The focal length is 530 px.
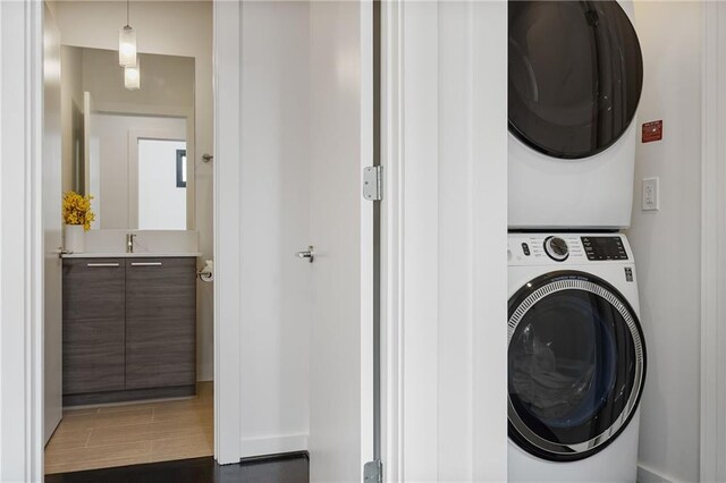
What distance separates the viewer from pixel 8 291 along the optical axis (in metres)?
1.32

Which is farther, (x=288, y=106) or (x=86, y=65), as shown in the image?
(x=86, y=65)

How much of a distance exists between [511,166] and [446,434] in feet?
2.73

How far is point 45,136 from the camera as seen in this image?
8.29ft

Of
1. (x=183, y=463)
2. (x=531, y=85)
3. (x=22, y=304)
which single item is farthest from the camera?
(x=183, y=463)

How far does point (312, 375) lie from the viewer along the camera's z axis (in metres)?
2.12

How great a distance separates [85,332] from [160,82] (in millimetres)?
1802

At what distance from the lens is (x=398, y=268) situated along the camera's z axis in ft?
4.63

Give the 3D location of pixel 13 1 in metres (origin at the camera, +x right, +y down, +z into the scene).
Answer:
(-0.88, -0.60, 1.33)

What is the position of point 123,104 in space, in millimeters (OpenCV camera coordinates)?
(-1696, -966, 3732)

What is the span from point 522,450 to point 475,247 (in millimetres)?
669

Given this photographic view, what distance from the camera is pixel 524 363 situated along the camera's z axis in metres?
1.63

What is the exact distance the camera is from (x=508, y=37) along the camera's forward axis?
1642mm

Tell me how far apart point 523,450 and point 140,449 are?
1.86 meters

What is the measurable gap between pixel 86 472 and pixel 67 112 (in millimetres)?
2294

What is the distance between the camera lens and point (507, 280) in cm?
157

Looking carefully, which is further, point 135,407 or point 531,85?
point 135,407

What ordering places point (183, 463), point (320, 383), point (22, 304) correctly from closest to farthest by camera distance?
point (22, 304)
point (320, 383)
point (183, 463)

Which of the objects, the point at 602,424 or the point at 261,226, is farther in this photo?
the point at 261,226

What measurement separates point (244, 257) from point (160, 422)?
1.19m

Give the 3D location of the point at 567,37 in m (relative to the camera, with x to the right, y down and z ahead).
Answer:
(0.66, -0.65, 1.70)

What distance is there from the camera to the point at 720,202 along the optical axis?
5.87 feet

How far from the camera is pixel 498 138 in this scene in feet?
4.81
